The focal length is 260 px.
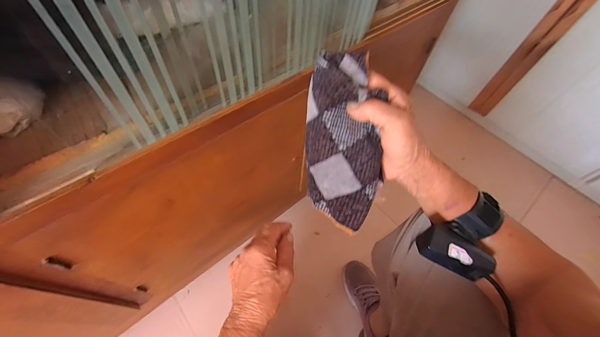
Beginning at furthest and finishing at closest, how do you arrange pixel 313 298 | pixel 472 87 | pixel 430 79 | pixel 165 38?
pixel 430 79, pixel 472 87, pixel 313 298, pixel 165 38

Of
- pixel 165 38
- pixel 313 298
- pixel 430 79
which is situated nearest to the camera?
pixel 165 38

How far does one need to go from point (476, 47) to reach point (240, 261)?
1.118 metres

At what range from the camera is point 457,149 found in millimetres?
1233

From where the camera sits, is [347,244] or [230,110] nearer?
[230,110]

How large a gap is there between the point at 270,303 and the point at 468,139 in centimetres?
120.5

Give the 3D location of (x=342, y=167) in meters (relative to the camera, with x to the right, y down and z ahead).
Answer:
(0.044, -0.001, 0.269)

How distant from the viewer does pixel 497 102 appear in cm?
96.4

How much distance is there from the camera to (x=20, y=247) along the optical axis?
0.247m

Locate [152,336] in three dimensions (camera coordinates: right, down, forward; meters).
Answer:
(-0.360, 0.412, 0.638)

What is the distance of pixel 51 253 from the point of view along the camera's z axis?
27.6 cm

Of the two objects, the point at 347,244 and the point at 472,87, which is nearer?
the point at 347,244

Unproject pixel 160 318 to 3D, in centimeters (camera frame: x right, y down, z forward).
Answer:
(-34.3, 37.0, 64.2)

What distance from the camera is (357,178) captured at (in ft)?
0.868

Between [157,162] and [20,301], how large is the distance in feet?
0.691

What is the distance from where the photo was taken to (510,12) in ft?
2.719

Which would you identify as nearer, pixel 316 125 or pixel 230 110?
pixel 316 125

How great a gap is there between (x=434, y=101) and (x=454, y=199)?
107.2cm

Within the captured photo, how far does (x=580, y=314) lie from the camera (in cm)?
23.2

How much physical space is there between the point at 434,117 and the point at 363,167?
1.159 m

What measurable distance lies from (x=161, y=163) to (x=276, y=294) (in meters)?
0.192

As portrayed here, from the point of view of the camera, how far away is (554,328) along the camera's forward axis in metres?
0.238

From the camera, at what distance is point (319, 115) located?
26.2cm
